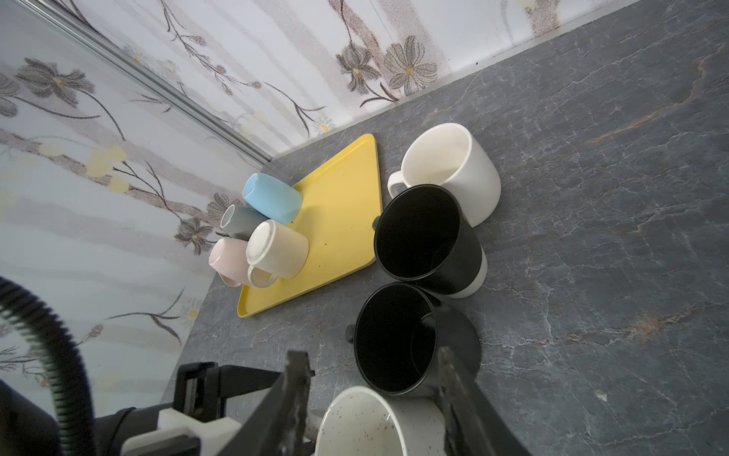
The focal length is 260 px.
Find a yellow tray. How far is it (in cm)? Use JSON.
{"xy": [340, 190], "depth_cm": 50.8}
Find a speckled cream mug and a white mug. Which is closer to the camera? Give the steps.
Speckled cream mug: at (373, 425), depth ≈ 26.8 cm
White mug: at (446, 160), depth ≈ 30.1 cm
Compare the depths: 26.8 < 30.1
Closer: speckled cream mug
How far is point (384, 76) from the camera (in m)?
0.524
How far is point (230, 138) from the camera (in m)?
0.806
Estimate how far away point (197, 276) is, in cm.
73.8
